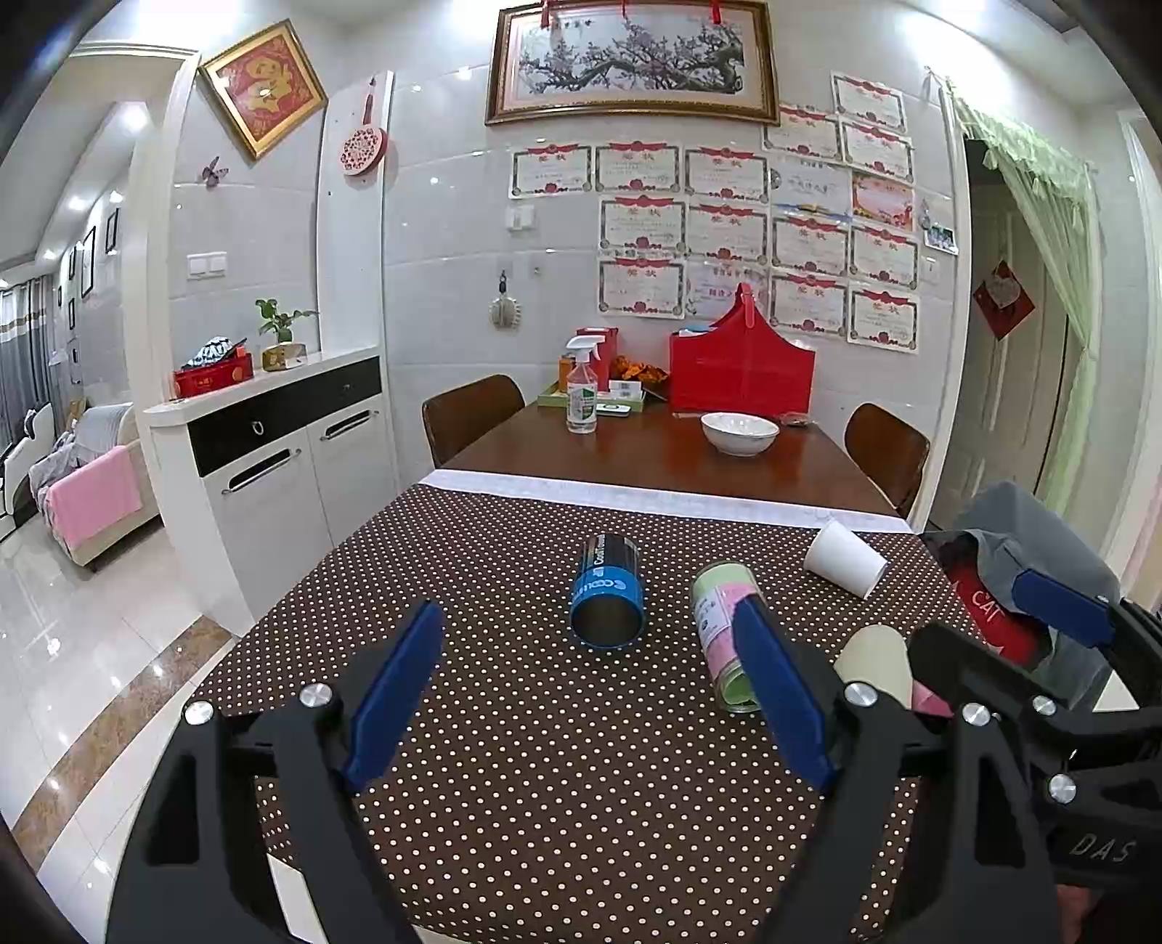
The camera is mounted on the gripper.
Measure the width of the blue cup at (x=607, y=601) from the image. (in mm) Probably around 65 mm.
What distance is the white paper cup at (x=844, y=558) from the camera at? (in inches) It's roughly 17.5 in from the lens.
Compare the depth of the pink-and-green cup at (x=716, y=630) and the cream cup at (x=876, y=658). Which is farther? Farther: the pink-and-green cup
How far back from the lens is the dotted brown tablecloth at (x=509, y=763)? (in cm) Roughly 28.1 cm from the viewpoint.
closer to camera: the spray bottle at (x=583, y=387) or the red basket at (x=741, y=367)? the spray bottle
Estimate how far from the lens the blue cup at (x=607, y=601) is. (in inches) Maybe 14.9 in.
